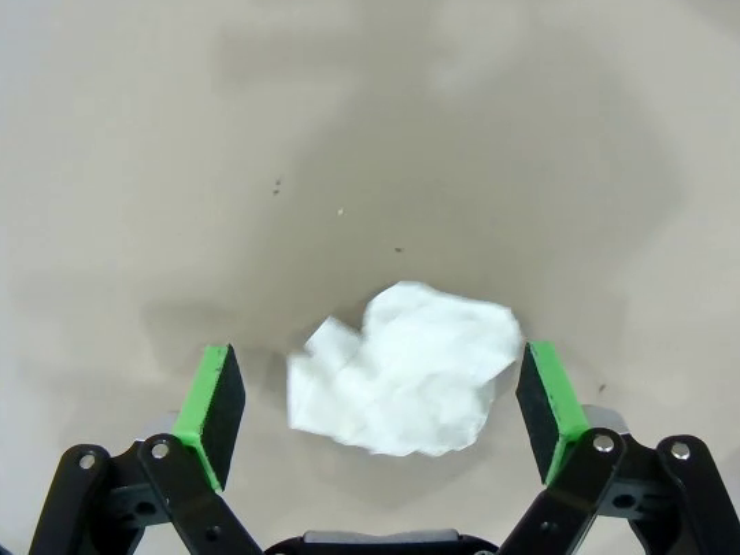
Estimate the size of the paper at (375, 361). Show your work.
True size ≈ 5.6 cm
Edge pixels: (305, 342), (493, 394)
Apparent size = √((493 − 305)² + (394 − 342)²) = 195 px
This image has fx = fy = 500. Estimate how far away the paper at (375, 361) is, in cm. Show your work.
Distance = focal length × true size / apparent size = 500 × 5.6 / 195 = 14.4 cm
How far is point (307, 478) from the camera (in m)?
0.167
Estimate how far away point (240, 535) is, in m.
0.068
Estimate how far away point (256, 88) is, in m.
0.114
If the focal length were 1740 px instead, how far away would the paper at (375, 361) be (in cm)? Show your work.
Distance = focal length × true size / apparent size = 1740 × 5.6 / 195 = 50.0 cm
